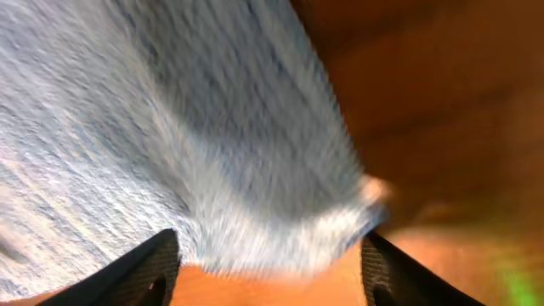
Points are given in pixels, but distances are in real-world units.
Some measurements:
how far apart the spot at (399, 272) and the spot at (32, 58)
About 12.5 cm.
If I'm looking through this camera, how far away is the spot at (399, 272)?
About 7.6 cm.
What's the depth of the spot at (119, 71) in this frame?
About 7.9 cm.
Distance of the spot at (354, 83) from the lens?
About 6.5 cm.
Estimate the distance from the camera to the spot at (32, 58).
About 8.3 cm.
